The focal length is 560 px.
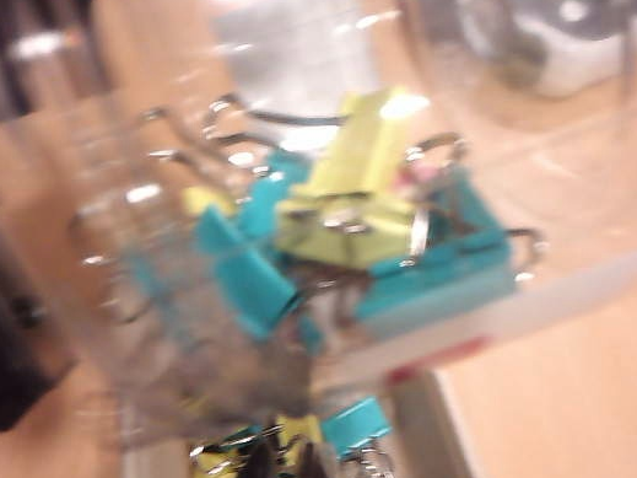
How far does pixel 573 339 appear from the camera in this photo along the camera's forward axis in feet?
0.822

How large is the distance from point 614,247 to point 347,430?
0.533 ft

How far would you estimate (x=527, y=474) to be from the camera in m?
0.222

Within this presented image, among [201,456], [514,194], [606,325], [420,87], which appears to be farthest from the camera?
[420,87]

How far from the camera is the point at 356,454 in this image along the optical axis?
22.0 cm

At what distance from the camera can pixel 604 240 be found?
0.278 metres

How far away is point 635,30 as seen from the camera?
1.006 ft

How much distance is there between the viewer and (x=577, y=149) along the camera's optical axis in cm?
31.2

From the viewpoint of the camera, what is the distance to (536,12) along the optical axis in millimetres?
308

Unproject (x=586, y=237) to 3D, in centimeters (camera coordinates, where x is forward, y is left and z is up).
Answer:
(28.0, -13.5, 0.1)

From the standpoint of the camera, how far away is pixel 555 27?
30.4cm

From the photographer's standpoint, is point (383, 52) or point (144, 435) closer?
point (144, 435)

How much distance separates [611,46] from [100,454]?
0.325m

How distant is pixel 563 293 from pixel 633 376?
46mm

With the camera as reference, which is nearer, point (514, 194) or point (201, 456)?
point (201, 456)

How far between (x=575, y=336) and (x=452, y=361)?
0.059m

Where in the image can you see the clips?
(351, 240)

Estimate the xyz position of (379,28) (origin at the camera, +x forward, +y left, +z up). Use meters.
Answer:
(0.380, -0.042, 0.143)
